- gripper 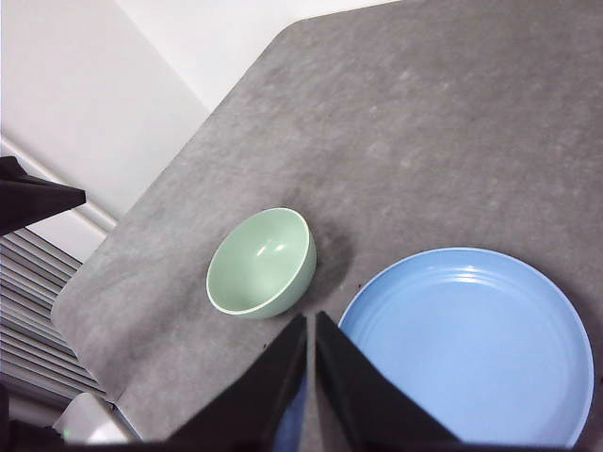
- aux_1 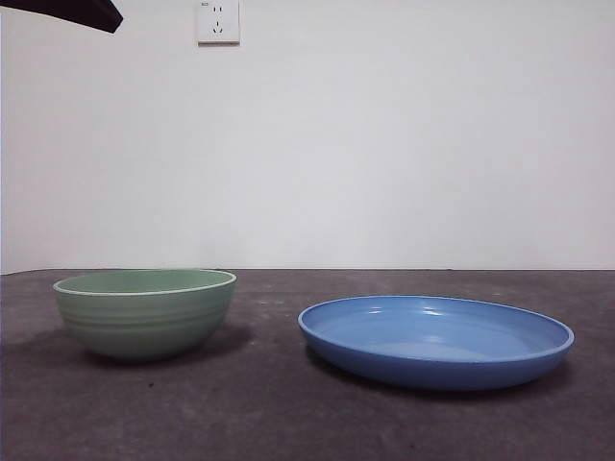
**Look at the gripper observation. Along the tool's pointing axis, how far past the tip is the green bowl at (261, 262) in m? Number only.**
0.381

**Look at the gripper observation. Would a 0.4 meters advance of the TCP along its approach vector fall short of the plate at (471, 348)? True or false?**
False.

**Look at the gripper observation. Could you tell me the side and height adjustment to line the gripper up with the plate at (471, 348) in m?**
0.131 right, then 0.147 down

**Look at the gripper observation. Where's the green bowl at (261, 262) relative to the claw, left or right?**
left

